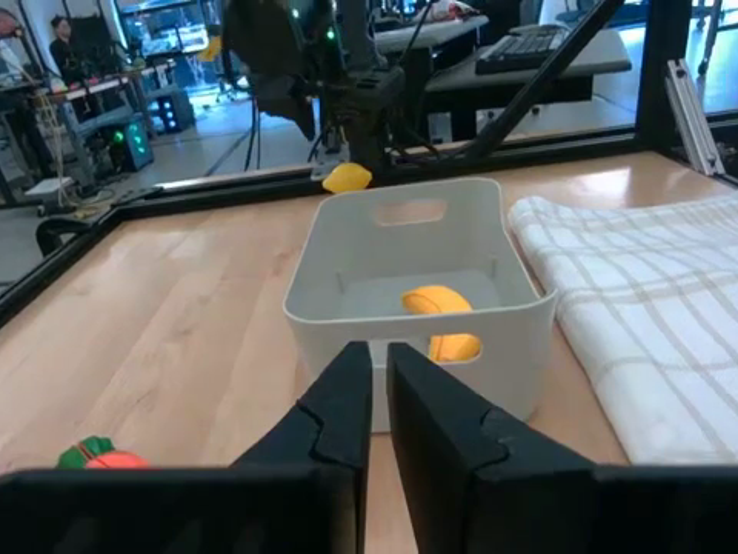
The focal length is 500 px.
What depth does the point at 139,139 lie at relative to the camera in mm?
4047

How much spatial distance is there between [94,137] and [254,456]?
4.490m

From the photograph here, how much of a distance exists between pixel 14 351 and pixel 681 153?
2.424 ft

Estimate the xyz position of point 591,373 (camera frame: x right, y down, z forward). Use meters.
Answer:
(0.128, 0.056, 0.295)

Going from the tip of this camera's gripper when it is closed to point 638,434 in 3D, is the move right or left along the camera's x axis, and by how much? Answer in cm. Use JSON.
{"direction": "right", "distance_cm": 12.6}

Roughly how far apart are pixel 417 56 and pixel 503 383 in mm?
850

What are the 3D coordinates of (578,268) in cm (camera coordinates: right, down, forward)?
(15.1, -0.6, 37.0)

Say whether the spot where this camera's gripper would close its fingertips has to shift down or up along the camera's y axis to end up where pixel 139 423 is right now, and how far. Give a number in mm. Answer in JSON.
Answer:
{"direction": "down", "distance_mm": 77}

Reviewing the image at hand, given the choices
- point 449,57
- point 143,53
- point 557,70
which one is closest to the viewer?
point 557,70

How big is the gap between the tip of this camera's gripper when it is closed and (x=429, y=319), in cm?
12.9

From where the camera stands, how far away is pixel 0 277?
9.040 feet

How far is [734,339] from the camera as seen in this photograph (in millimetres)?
296

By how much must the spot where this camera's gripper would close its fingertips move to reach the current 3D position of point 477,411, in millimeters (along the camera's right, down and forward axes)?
(13, 0, -36)

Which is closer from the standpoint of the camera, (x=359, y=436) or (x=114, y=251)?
(x=359, y=436)

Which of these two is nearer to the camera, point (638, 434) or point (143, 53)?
point (638, 434)

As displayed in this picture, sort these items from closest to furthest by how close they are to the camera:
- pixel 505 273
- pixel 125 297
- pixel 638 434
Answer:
pixel 638 434, pixel 505 273, pixel 125 297

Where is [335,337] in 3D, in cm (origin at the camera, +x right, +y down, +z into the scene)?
(-1.7, 3.0, 24.5)

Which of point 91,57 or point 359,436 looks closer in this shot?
point 359,436

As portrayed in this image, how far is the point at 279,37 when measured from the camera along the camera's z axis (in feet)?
1.413

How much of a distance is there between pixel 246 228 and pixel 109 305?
0.192m

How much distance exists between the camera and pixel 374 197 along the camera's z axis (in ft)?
1.335

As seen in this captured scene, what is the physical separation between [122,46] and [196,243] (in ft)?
14.571

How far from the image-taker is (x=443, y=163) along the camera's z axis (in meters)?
0.669

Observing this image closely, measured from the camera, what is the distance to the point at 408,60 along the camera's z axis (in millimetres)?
950

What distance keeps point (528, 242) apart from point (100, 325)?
0.385 meters

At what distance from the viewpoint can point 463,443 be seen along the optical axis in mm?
65

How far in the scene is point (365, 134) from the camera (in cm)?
62.4
